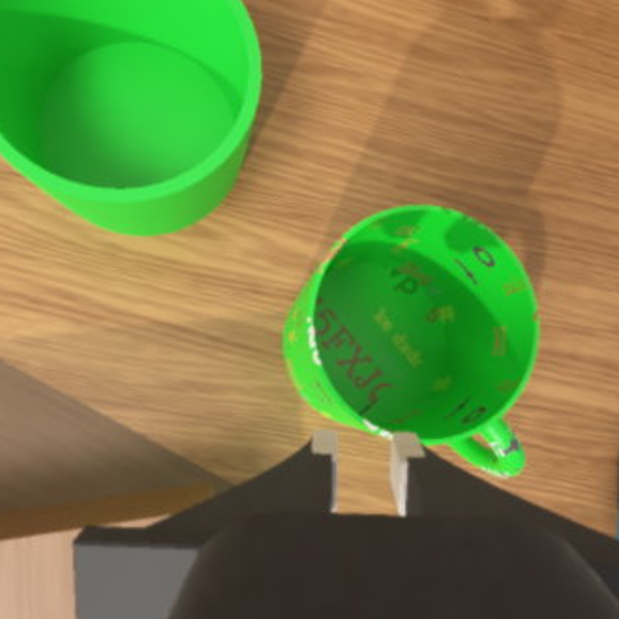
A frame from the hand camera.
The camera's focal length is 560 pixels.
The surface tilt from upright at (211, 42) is 5 deg.
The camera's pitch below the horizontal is 79 deg.
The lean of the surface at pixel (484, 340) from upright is 0 deg.
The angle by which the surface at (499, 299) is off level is 90 deg.
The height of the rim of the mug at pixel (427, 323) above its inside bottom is 84 millimeters.
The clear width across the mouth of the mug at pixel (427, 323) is 80 millimeters.
